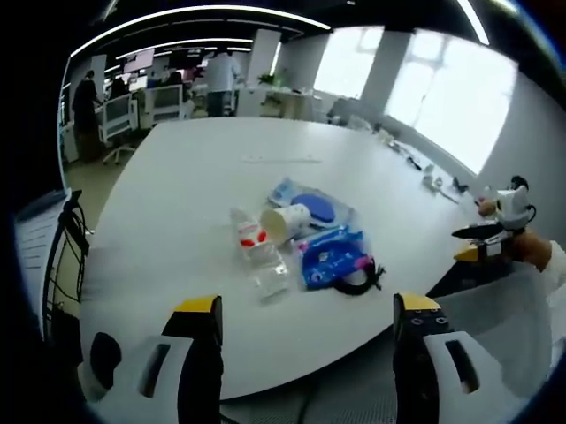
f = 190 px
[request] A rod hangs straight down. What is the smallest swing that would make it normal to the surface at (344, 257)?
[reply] roughly 23°
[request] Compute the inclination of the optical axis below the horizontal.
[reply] roughly 41°
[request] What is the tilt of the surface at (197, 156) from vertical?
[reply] roughly 90°
